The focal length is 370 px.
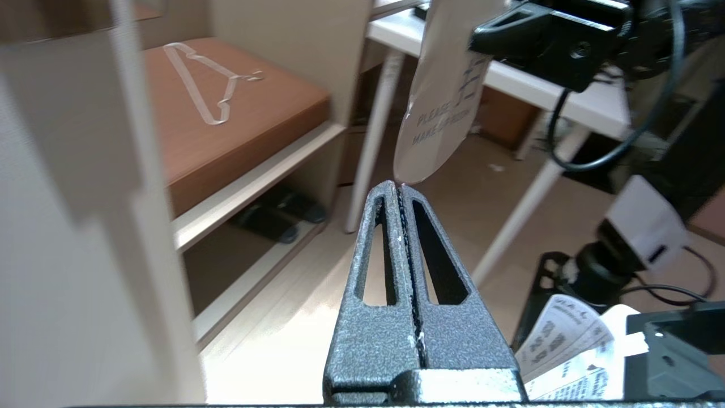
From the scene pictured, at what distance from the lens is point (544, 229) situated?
5.245 feet

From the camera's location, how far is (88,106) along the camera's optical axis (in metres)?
0.30

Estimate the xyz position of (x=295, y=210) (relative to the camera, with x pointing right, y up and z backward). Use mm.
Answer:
(-214, 1, -1220)

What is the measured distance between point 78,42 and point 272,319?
0.89m

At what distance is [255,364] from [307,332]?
0.16 m

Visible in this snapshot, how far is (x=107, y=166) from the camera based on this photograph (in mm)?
340

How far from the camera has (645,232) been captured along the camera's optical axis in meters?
0.47

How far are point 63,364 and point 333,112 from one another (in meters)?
0.82

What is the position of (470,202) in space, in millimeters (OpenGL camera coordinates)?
(484, 39, -1620)

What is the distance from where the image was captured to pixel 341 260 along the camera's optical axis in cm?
125.3

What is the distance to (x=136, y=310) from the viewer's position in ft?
1.53

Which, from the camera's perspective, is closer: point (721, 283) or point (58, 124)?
point (58, 124)

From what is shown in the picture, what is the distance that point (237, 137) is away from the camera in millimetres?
755

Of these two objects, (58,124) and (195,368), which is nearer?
(58,124)

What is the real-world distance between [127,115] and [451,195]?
142.3 cm

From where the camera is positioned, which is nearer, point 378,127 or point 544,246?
point 378,127

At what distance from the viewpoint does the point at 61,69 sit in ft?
0.88

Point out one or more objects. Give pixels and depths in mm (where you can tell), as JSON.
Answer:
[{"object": "thin wire hanger", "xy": [212, 85]}, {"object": "brown cushion", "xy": [260, 117], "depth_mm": 828}]
